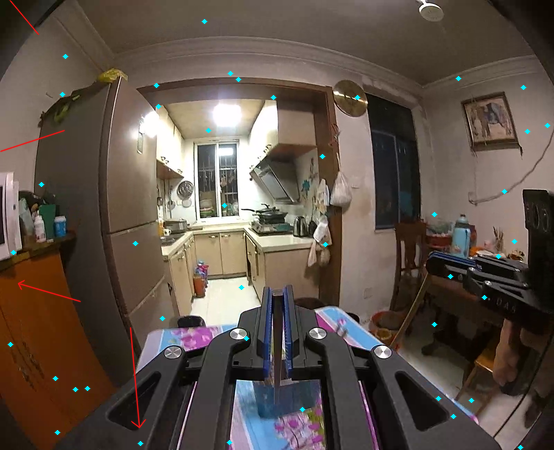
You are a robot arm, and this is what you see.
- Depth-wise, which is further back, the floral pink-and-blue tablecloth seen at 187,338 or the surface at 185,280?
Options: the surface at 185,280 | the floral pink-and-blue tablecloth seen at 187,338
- the surface at 185,280
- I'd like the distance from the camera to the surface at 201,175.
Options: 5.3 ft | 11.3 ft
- 11.3 ft
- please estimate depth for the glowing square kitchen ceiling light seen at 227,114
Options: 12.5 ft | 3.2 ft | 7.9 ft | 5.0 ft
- 7.9 ft
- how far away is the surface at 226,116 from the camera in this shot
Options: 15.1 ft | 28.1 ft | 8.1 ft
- 8.1 ft
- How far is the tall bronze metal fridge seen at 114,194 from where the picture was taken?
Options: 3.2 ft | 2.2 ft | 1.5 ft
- 2.2 ft
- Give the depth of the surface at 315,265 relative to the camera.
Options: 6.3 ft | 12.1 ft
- 6.3 ft
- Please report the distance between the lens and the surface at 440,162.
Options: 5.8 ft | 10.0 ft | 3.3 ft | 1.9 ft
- 5.8 ft
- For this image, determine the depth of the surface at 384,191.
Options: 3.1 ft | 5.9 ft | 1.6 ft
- 5.9 ft
